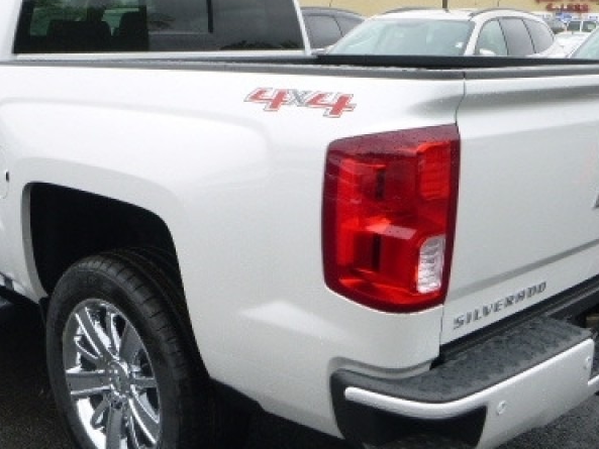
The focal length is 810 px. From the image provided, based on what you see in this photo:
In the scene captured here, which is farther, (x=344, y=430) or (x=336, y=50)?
(x=336, y=50)

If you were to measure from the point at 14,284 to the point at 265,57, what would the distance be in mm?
1728

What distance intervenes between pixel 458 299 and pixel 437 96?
53 cm

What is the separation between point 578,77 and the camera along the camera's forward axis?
231 centimetres

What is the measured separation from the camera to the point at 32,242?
119 inches

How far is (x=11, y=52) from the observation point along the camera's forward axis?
3.20 m

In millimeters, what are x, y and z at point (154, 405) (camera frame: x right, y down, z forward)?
(-494, 613, 2731)

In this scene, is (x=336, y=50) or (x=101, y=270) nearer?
(x=101, y=270)

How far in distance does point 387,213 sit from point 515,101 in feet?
1.60

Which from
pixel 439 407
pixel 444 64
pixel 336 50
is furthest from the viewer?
pixel 336 50

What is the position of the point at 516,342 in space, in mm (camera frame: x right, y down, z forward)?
(591, 323, 2274)

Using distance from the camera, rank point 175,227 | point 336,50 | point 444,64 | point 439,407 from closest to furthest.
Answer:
point 439,407 < point 175,227 < point 444,64 < point 336,50

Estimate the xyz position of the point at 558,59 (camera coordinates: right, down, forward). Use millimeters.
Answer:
(1234, -795, 3965)

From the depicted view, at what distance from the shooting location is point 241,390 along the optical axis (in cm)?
229

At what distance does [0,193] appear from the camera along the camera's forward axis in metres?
3.02

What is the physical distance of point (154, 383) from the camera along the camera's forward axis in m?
2.63

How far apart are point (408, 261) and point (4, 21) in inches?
82.8

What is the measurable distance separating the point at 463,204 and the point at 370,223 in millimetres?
243

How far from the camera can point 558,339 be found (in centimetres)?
228

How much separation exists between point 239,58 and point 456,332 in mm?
2280

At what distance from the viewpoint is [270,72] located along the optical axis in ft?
7.11

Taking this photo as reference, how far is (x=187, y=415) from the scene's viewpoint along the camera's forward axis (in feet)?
8.02

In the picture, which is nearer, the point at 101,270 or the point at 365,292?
the point at 365,292
